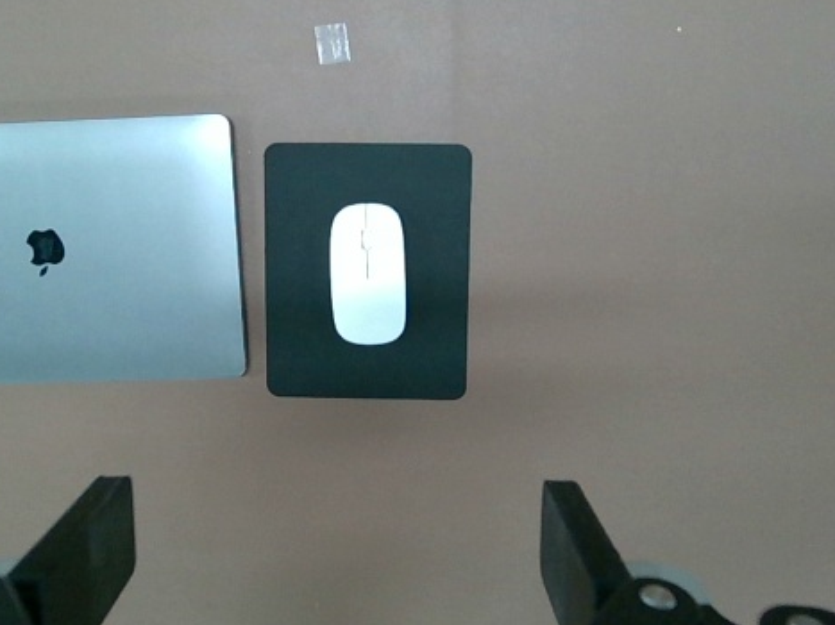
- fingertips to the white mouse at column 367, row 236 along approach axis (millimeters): 370
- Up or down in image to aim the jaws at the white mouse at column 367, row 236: up
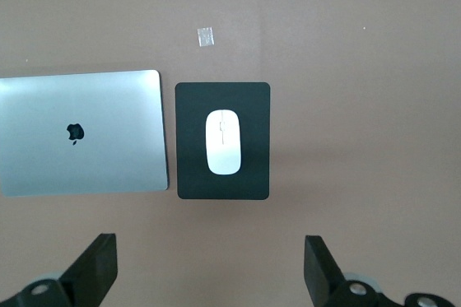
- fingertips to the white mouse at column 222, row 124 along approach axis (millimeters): 371
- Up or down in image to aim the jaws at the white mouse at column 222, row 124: up
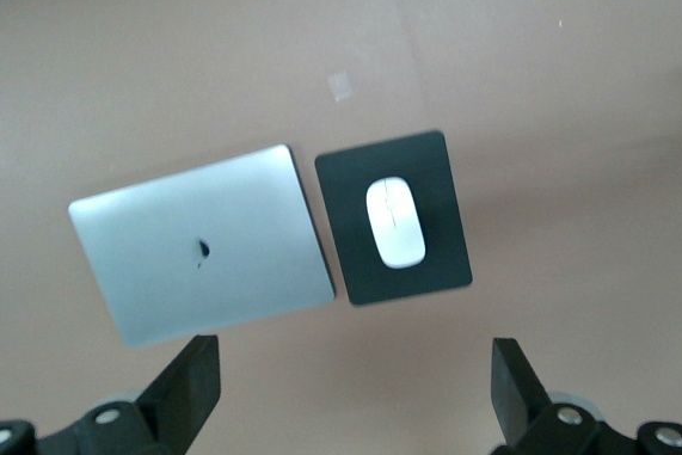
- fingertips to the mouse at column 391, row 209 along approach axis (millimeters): 393
